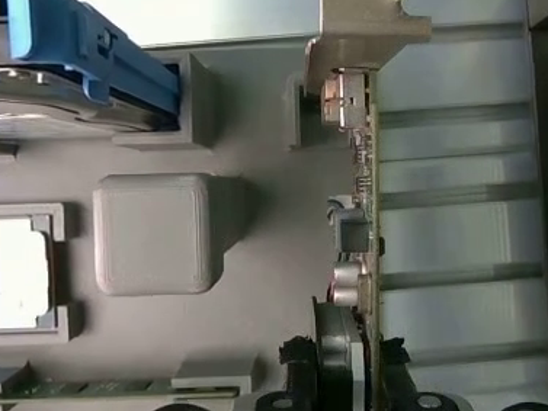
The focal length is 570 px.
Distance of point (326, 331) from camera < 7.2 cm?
No
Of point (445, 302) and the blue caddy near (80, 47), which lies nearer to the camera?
The blue caddy near (80, 47), by the look of it.
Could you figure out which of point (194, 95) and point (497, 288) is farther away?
Point (497, 288), I'd say.
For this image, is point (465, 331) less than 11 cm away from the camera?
No
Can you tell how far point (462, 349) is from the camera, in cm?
Estimated at 27.9 cm.
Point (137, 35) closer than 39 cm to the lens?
Yes
